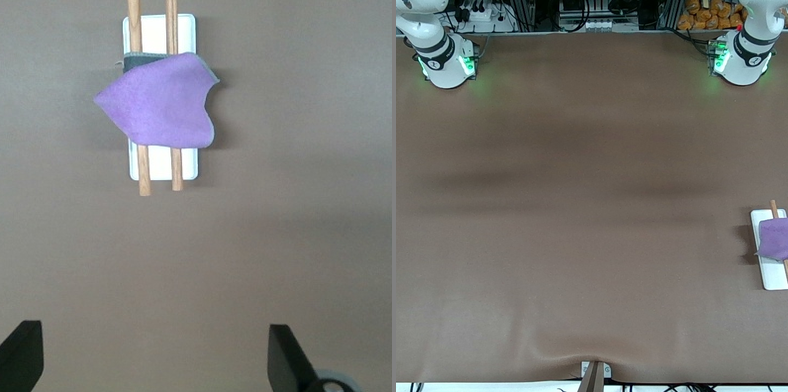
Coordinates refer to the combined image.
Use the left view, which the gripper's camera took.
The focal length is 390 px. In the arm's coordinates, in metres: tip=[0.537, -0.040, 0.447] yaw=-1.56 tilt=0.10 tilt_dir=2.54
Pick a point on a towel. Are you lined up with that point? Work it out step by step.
Towel: pixel (158, 108)
Spot straight below the gripper: (192, 190)
Error right in the image: about -0.034 m
Error up in the image: about 0.119 m
Image right, in the arm's axes = (cos(yaw), sin(yaw)) = (cos(-1.56), sin(-1.56)) = (0.011, -1.000)
Image up, in the arm's axes = (-sin(yaw), cos(yaw)) = (1.000, 0.011)
Move = error right * image right + error up * image up = -0.034 * (0.011, -1.000) + 0.119 * (1.000, 0.011) = (0.119, 0.035) m
New position = tip + move = (0.537, -0.040) + (0.119, 0.035) = (0.656, -0.005) m
Length of the move = sqrt(0.119^2 + 0.035^2) = 0.124 m
Lined up (within 0.02 m)? 0.124 >= 0.02, so no
